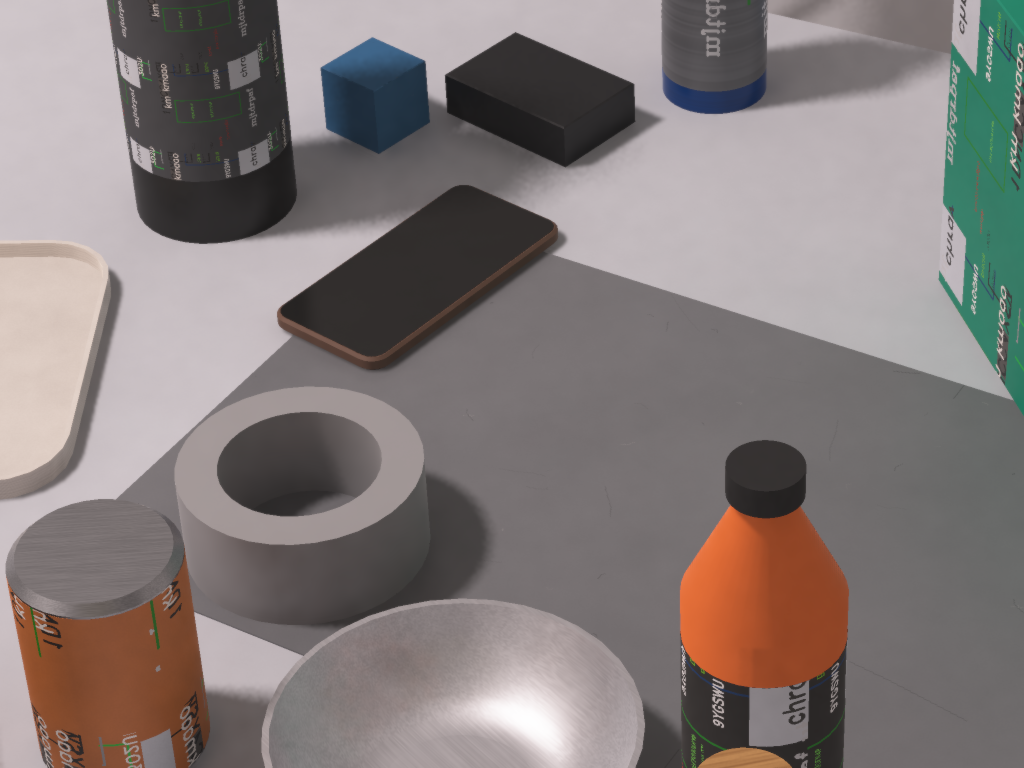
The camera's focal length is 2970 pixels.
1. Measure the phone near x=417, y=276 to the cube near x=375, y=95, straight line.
0.14 metres
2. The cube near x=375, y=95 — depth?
1.63 metres
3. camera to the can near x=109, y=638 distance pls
1.21 metres
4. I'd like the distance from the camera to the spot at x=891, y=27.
3.13 metres
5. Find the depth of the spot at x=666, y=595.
1.35 metres
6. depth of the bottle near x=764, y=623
1.11 metres
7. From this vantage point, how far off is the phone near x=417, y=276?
1.54 metres
